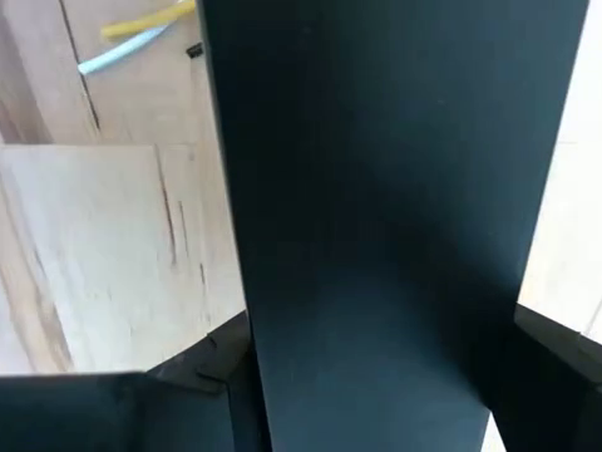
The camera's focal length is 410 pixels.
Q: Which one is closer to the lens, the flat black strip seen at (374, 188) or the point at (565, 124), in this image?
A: The flat black strip seen at (374, 188).
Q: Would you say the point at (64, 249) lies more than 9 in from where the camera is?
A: No.
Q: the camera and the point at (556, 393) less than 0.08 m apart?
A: Yes.
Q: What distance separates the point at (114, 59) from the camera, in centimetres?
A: 10.2 cm.
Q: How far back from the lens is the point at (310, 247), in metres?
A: 0.064 m.
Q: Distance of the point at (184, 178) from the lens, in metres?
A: 0.117 m.
